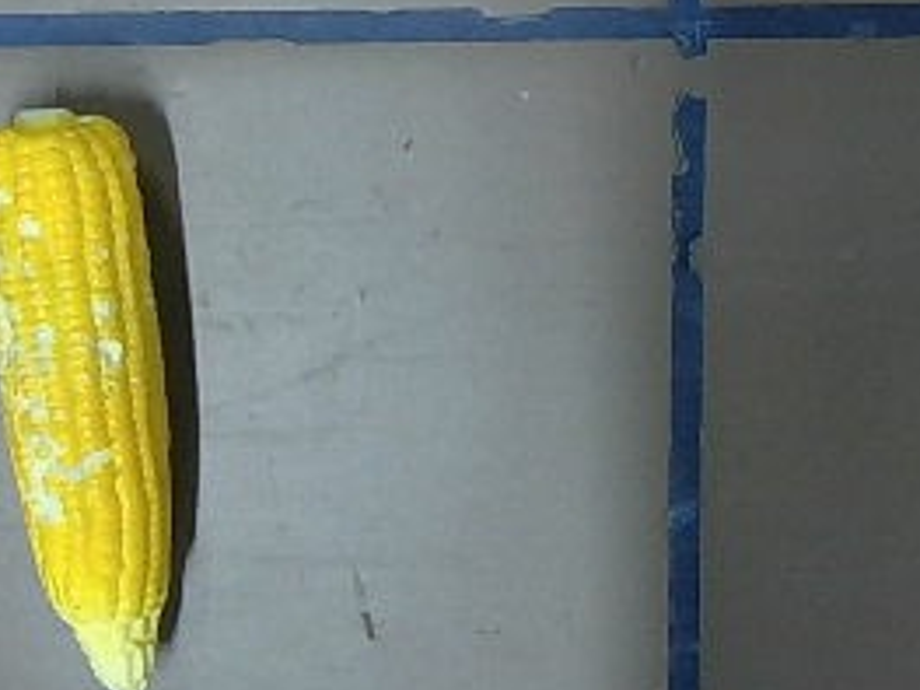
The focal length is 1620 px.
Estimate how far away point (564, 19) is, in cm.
49.1
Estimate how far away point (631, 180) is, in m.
0.499
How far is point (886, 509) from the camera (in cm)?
51.6
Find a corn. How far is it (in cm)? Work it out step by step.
Pixel: (57, 215)
Edge pixels: (5, 416), (161, 393)
Span in pixels = √((161 − 5)² + (416 − 393)²) = 158 px
Physical span ≈ 4.5 cm
Distance = focal length × physical span / span in pixels = 1620 × 4.5 / 158 = 46.1 cm
